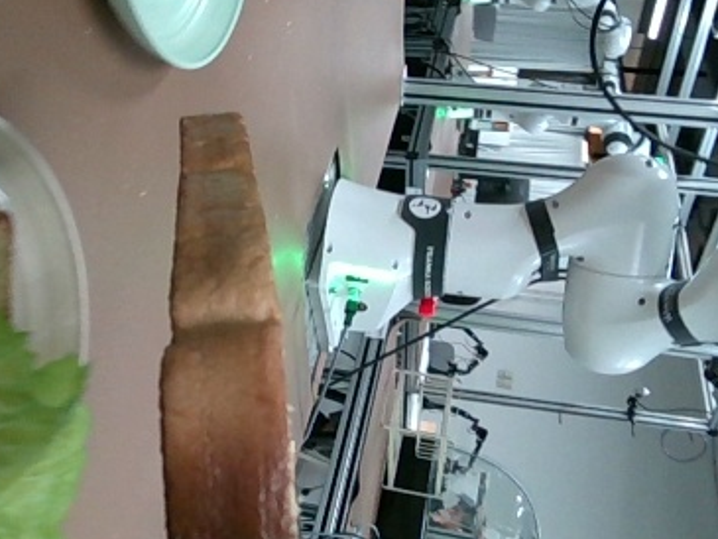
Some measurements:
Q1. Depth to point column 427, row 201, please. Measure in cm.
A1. approx. 90.0 centimetres

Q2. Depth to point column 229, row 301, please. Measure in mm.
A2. approx. 129 millimetres

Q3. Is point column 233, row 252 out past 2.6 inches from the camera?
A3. yes

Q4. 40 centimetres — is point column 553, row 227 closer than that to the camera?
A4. no

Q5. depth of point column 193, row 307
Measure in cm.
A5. approx. 12.7 centimetres

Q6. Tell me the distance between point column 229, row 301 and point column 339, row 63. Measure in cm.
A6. approx. 81.3 centimetres

